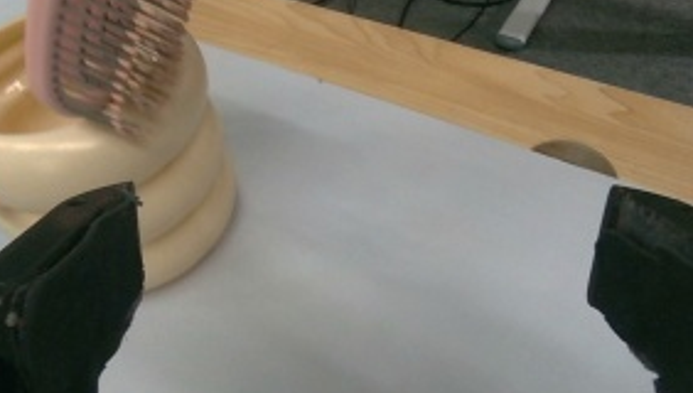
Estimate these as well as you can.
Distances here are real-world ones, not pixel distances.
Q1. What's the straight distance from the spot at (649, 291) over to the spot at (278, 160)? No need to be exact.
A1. 226 mm

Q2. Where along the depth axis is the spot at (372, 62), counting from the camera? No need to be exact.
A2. 372 mm

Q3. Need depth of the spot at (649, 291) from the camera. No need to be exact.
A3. 82 mm

